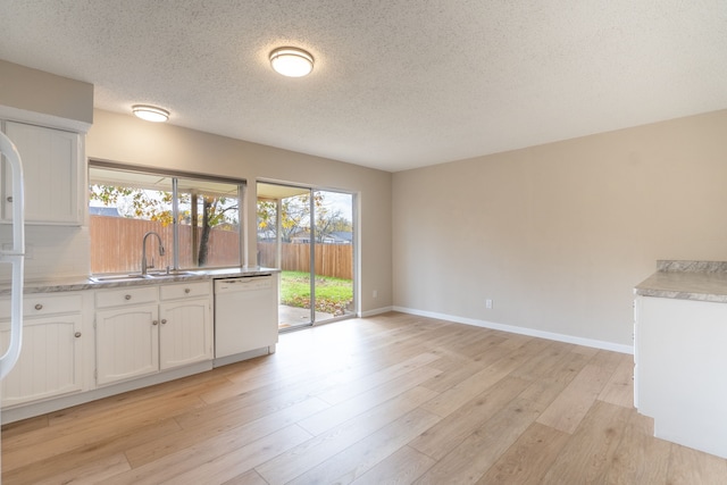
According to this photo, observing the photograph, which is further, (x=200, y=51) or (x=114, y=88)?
(x=114, y=88)

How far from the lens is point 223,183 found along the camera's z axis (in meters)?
3.97

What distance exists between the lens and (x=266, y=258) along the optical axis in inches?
173

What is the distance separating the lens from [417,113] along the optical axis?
321 cm

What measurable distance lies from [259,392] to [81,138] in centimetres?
254

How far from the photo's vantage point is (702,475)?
5.81ft

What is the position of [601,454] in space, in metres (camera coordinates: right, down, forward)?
(1.40, 1.25, 1.96)

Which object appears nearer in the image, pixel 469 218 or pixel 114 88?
pixel 114 88

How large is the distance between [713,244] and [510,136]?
217 centimetres

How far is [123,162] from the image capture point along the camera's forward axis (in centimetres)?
324

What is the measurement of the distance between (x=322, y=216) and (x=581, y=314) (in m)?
3.64

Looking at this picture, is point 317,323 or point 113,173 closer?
point 113,173

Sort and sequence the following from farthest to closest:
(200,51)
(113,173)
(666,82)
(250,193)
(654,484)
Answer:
(250,193)
(113,173)
(666,82)
(200,51)
(654,484)

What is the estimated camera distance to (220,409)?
2477 mm

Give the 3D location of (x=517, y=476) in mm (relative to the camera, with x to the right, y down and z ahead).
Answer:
(826, 1256, 1786)

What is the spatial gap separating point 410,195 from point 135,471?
15.8 ft

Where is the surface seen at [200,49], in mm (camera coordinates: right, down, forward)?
(-1064, -1261, 2172)

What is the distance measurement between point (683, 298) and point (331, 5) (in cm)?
258

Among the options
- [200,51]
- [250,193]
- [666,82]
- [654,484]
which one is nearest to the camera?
[654,484]

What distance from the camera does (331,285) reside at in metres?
5.25

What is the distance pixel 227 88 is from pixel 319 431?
267cm

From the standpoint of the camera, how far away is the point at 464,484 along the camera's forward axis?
172 centimetres

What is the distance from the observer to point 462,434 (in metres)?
2.16
